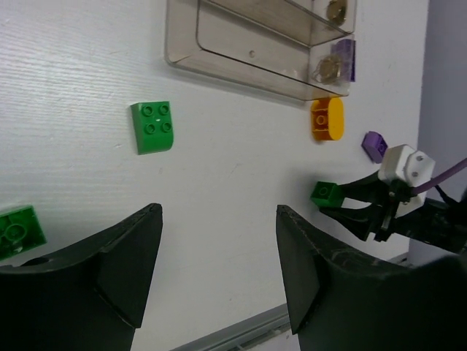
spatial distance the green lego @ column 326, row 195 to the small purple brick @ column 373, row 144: 0.17 m
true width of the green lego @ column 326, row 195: 0.04 m
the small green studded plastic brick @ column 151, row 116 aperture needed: 0.03 m
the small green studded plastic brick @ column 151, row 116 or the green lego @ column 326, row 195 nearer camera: the small green studded plastic brick
